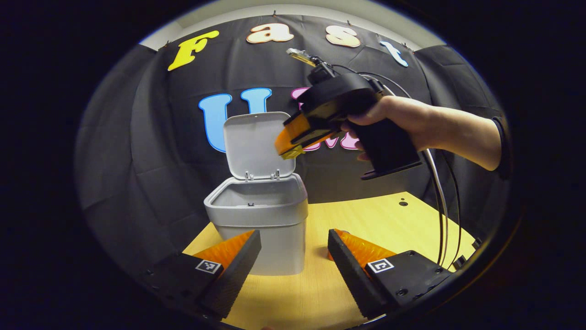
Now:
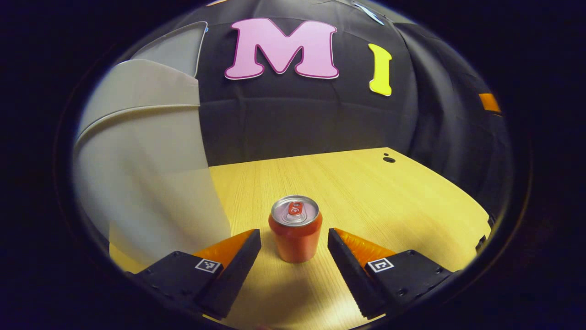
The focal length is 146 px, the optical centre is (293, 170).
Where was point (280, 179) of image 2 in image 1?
[328, 218]
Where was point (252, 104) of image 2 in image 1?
[313, 168]
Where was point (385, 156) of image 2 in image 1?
[401, 200]
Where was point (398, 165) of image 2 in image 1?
[409, 207]
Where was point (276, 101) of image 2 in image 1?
[328, 167]
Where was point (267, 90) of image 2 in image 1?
[323, 159]
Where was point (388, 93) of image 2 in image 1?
hidden
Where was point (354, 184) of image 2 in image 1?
[374, 223]
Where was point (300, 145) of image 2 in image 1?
[341, 195]
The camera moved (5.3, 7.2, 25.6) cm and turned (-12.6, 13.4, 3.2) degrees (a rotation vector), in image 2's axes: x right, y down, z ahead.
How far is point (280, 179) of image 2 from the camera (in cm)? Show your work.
In image 1: (328, 218)
Lens distortion: too large to triangulate
Estimated depth ≈ 43.3 cm
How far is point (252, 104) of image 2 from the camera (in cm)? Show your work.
In image 1: (313, 168)
Lens distortion: too large to triangulate
Estimated depth ≈ 39.3 cm
